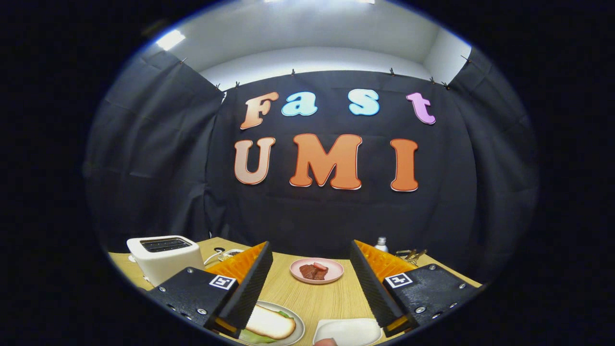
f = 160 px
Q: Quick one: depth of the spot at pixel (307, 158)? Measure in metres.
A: 0.845 m
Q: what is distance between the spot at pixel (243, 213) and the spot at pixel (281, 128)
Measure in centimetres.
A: 66.5 cm
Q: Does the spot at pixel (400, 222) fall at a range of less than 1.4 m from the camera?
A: Yes
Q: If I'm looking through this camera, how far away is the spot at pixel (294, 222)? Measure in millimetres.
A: 826 mm
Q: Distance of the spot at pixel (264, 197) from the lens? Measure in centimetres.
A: 88.9 cm
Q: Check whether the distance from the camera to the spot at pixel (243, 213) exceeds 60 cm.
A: Yes
